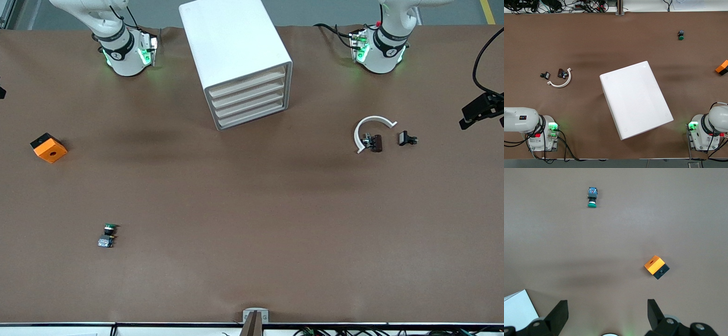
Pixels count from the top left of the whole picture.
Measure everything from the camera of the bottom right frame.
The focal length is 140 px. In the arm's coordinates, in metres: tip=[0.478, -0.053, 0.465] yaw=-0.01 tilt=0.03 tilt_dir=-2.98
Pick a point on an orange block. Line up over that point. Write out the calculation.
Orange block: pixel (656, 266)
Going straight down, the gripper lands at: (616, 253)
Gap right in the picture: about 0.166 m
Gap up in the picture: about -0.050 m
Picture right, in the arm's axes = (cos(yaw), sin(yaw)) = (cos(-0.01), sin(-0.01)) = (1.000, -0.010)
Picture up, in the arm's axes = (-sin(yaw), cos(yaw)) = (0.010, 1.000)
Move = gap right * picture right + gap up * picture up = 0.166 * (1.000, -0.010) + (-0.050) * (0.010, 1.000) = (0.166, -0.052) m
Goal = tip + move = (0.478, -0.053) + (0.166, -0.052) = (0.644, -0.105) m
Length of the move = sqrt(0.166^2 + (-0.052)^2) = 0.174 m
Lined up before the move (within 0.02 m)? 0.174 >= 0.02, so no
